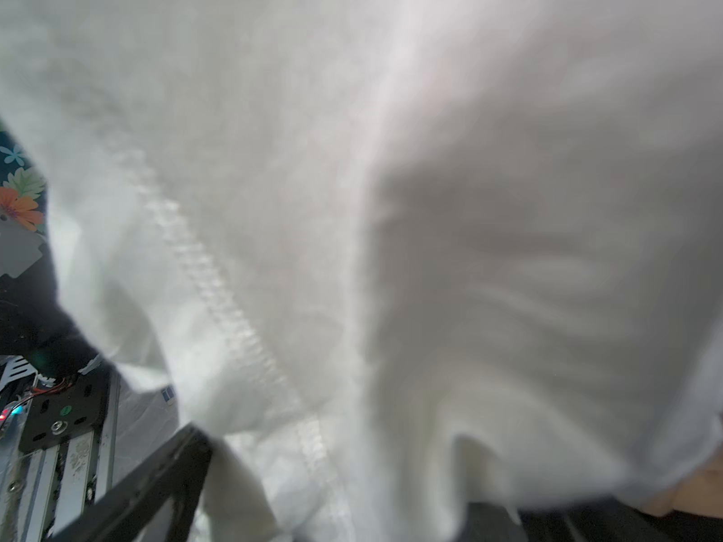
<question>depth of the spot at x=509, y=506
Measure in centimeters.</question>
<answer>7.9 cm</answer>
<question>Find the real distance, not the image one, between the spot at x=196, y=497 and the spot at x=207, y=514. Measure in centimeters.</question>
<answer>0.5 cm</answer>
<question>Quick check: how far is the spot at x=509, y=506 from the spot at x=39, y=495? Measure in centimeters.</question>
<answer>42.9 cm</answer>
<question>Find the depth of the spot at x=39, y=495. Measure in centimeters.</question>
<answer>28.7 cm</answer>
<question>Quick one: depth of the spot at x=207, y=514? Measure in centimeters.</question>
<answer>8.9 cm</answer>
